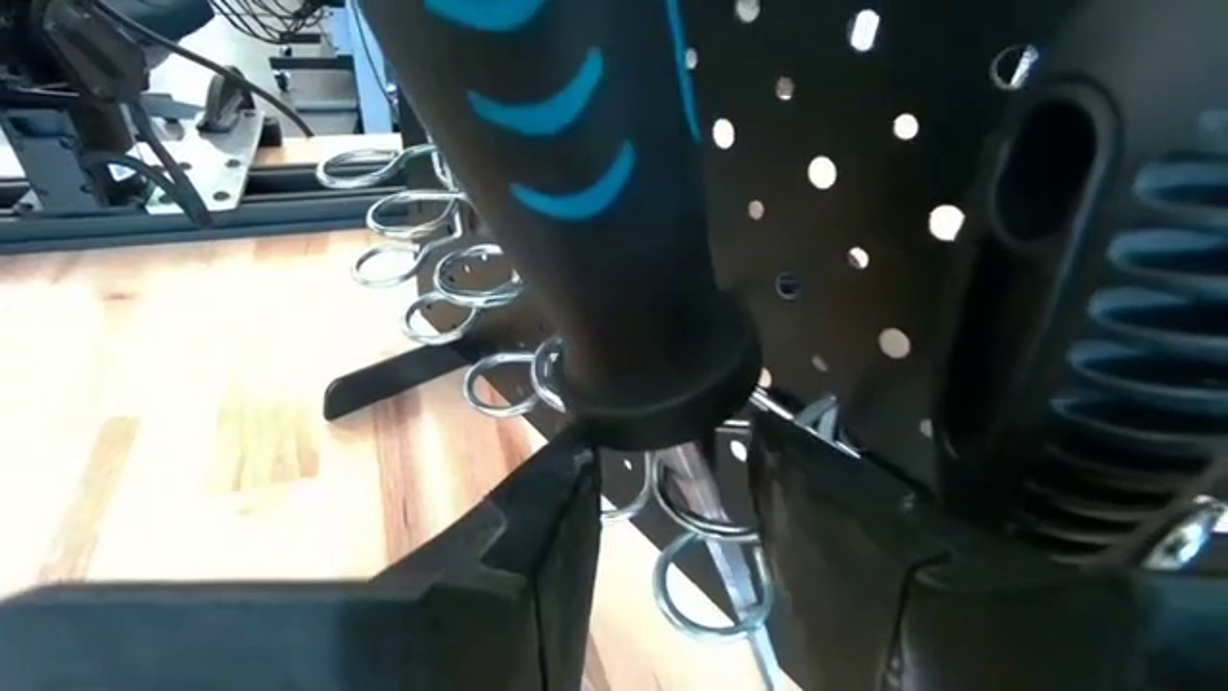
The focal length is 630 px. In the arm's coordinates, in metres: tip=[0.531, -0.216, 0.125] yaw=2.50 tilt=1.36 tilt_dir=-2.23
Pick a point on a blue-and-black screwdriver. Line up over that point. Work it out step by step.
Blue-and-black screwdriver: at (574, 192)
Spot straight below the gripper: (670, 448)
Gap right in the picture ≈ -0.019 m
Gap up in the picture ≈ -0.014 m, after correcting for the viewing angle (in raw pixels, the point is above the landing spot)
Picture right, in the arm's axes = (cos(yaw), sin(yaw)) = (cos(2.50), sin(2.50)) = (-0.801, 0.598)
Picture up, in the arm's axes = (-sin(yaw), cos(yaw)) = (-0.598, -0.801)
Move = gap right × picture right + gap up × picture up = -0.019 × (-0.801, 0.598) + (-0.014) × (-0.598, -0.801) = (0.024, 0.000) m
Goal = tip + move = (0.531, -0.216) + (0.024, 0.000) = (0.555, -0.216) m
Distance to move = √(0.024² + 0.000²) = 0.024 m
Lined up to begin with (within 0.02 m)? 0.024 ≥ 0.02, so no
